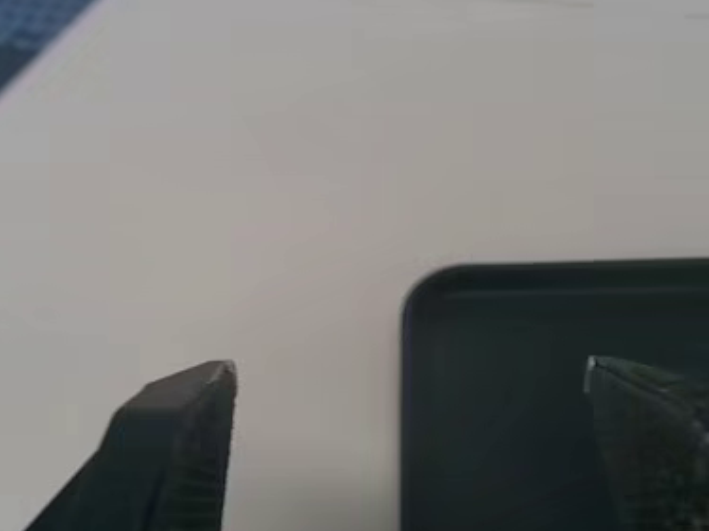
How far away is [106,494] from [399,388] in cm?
11.1

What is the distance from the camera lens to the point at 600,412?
99 millimetres

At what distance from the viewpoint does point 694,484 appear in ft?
0.234

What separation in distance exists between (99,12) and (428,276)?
8.85 inches

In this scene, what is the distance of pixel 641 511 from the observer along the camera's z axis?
8.3 cm

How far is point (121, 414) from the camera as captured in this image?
0.255ft

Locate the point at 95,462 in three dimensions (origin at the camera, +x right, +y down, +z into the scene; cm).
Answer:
(-2.5, 1.9, 7.1)

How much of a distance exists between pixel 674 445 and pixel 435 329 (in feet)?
0.359

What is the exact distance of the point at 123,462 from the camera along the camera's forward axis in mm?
70

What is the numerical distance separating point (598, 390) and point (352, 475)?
69 mm

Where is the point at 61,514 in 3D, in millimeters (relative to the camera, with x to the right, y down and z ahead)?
(-27, 23, 66)

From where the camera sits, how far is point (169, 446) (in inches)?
2.79

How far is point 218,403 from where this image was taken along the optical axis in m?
0.087

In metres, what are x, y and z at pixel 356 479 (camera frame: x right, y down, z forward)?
(0.000, 0.045, 0.154)

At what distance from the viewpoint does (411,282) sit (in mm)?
197

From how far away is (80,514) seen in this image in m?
0.065
